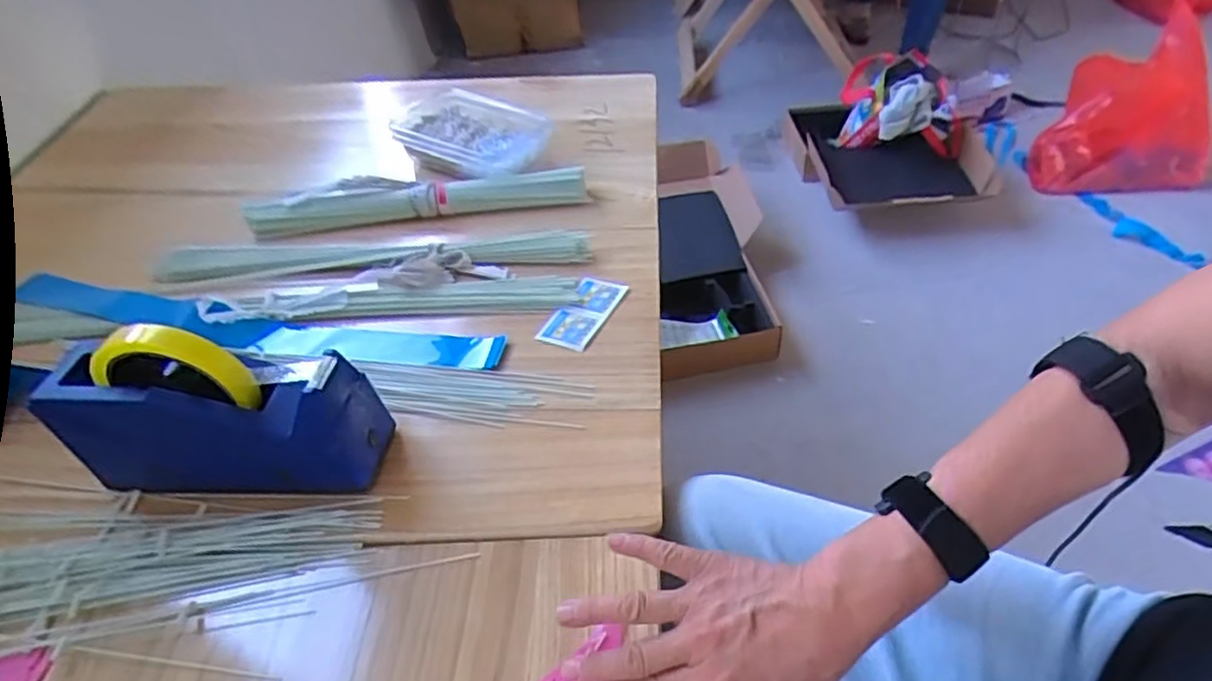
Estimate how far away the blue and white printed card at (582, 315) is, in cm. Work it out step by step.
Endpoints: (536, 339), (627, 286)
True span ≈ 10.2 cm
Apparent span = √((627 − 536)² + (339 − 286)²) = 105 px
Focal length ≈ 690 px
Depth = focal length × true span ÷ apparent span = 690 × 10.2 ÷ 105 = 67.0 cm
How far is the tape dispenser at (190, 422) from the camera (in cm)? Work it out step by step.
Endpoints: (28, 409), (393, 418)
True span ≈ 26.2 cm
Apparent span = √((393 − 28)² + (418 − 409)²) = 365 px
Depth = focal length × true span ÷ apparent span = 690 × 26.2 ÷ 365 = 49.5 cm
